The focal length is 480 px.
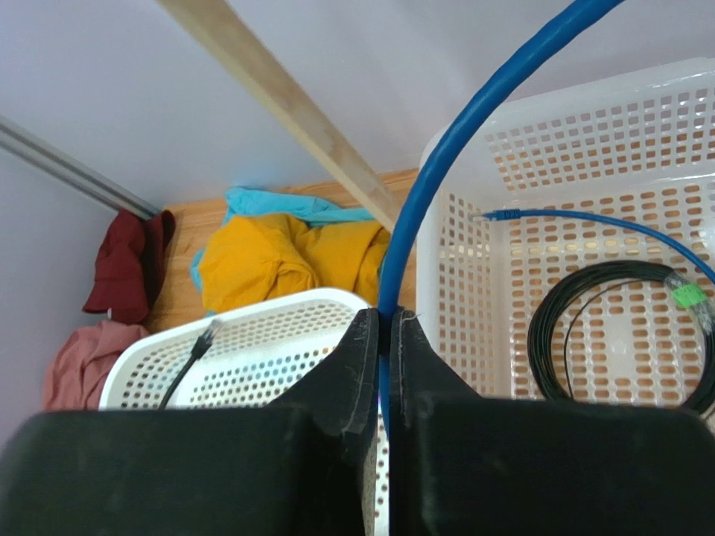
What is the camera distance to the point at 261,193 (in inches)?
26.74

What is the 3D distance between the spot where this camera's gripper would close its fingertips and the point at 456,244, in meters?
0.26

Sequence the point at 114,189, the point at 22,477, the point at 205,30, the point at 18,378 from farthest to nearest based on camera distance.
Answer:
the point at 114,189 → the point at 18,378 → the point at 205,30 → the point at 22,477

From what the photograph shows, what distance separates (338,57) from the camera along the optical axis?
449mm

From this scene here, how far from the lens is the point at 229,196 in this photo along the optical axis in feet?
2.29

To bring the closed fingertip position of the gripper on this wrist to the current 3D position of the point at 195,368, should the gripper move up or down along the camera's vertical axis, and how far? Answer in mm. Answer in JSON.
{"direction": "down", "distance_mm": 104}

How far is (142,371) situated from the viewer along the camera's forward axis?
21.81 inches

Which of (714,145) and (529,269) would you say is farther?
(529,269)

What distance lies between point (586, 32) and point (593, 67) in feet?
0.12

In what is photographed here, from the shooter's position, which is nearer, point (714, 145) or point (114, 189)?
point (714, 145)

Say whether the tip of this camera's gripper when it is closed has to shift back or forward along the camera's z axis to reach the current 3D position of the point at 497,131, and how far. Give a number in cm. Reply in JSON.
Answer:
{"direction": "forward", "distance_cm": 22.3}

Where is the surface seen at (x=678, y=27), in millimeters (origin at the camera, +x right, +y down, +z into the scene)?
(245, -183, 349)

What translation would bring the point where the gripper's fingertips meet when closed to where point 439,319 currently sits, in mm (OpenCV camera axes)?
(55, 22, 212)

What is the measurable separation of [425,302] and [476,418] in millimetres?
331

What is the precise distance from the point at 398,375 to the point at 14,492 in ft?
0.22

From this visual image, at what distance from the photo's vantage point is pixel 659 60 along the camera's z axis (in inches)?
14.74

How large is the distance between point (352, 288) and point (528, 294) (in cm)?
18.1

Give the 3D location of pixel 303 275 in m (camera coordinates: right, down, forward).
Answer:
(-0.057, 0.007, 0.518)

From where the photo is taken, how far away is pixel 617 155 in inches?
14.68

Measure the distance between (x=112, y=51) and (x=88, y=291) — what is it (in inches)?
16.46

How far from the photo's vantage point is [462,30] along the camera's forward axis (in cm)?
39.5

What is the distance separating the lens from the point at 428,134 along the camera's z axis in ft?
1.73

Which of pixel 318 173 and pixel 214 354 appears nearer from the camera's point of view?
pixel 214 354

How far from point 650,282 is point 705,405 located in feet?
0.32

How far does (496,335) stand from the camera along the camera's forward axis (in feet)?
1.36

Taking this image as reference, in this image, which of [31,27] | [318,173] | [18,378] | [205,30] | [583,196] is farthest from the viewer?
[18,378]

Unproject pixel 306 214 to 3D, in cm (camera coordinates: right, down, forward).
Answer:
(-6.4, -6.8, 61.5)
